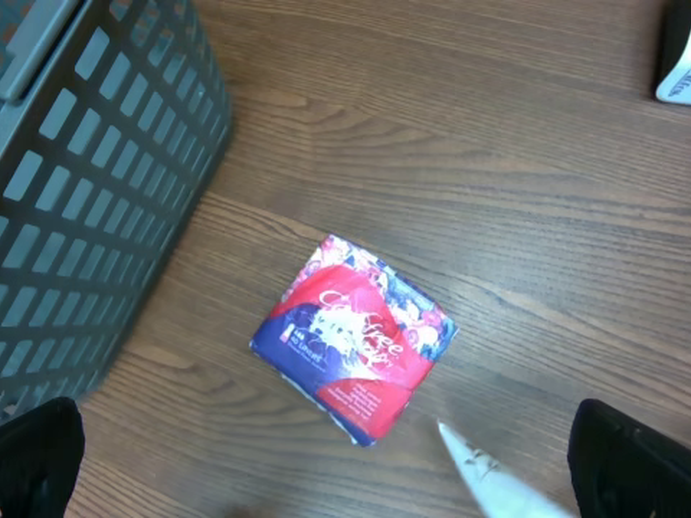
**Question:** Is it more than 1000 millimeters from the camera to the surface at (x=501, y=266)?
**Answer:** No

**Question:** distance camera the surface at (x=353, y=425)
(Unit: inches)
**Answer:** 15

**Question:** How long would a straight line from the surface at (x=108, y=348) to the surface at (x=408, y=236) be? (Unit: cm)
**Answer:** 29

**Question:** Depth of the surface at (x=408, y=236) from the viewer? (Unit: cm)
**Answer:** 44

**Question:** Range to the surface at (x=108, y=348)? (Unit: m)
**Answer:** 0.41

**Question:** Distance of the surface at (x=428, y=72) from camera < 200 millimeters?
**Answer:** No

